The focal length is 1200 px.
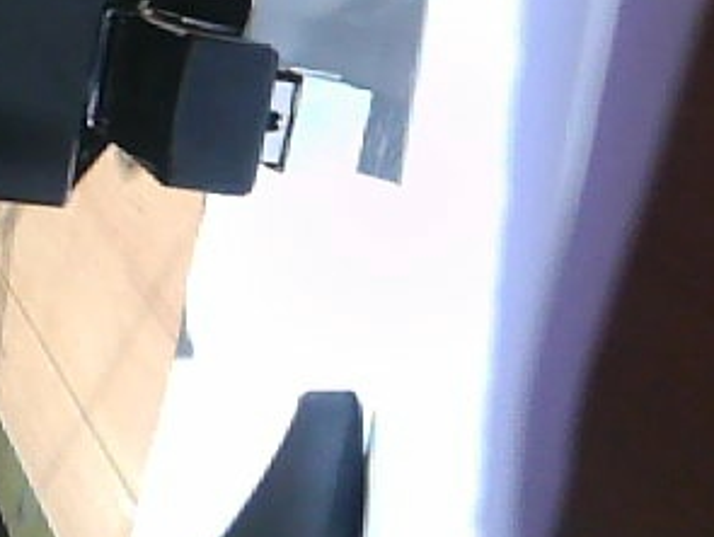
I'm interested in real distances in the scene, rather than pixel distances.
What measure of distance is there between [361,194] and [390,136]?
1.1 centimetres

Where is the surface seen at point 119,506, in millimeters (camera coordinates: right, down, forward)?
(-58, 58, 300)

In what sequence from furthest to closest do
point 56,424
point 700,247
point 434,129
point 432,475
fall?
point 56,424 → point 434,129 → point 700,247 → point 432,475

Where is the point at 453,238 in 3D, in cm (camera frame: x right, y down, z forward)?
(1.7, -0.5, 20.7)

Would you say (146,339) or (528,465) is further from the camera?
(146,339)

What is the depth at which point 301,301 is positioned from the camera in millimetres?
220

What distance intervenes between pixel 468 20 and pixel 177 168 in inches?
2.53

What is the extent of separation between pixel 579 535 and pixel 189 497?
0.114m

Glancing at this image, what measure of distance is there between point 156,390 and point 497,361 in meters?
0.127

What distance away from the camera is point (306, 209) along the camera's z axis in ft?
0.716

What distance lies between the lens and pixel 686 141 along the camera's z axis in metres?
0.151

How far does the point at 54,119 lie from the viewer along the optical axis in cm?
15.6

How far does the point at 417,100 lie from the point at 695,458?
0.082m

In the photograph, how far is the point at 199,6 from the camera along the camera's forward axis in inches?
9.83

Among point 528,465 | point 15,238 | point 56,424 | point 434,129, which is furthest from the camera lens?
point 15,238

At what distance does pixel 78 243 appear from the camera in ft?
1.106

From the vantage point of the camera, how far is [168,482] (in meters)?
0.267

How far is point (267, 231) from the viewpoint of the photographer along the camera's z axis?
233mm

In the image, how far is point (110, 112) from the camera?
175 mm

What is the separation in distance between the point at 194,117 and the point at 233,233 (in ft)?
0.264

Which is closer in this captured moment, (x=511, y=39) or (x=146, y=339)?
(x=511, y=39)

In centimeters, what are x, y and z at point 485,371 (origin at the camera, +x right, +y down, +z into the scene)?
(2.0, 1.6, 18.5)

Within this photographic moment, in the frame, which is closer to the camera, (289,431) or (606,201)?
(289,431)
